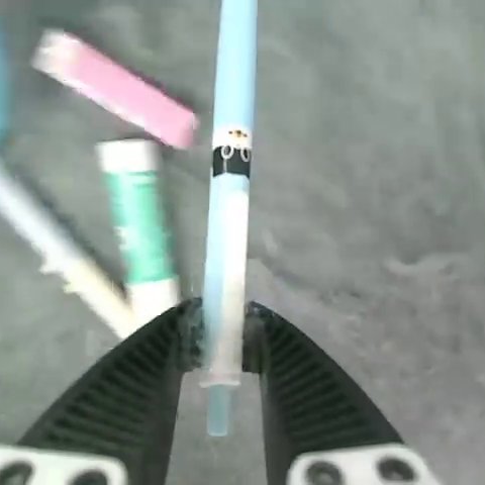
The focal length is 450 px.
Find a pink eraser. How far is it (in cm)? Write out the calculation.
Pixel: (116, 89)
Edge pixels: (39, 42), (193, 133)
Apparent size = √((193 - 39)² + (133 - 42)²) = 179 px
Physical size ≈ 7.2 cm
Distance from the camera = focal length × physical size / apparent size = 450 × 7.2 / 179 = 18.1 cm
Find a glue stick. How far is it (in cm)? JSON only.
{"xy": [141, 228], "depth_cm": 19.6}
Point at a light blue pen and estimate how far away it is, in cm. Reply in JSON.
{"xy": [232, 172], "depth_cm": 13.1}
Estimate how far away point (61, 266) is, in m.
0.205
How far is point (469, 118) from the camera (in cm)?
20.1
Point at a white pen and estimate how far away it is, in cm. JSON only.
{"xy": [38, 228], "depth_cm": 20.3}
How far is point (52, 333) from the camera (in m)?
0.223
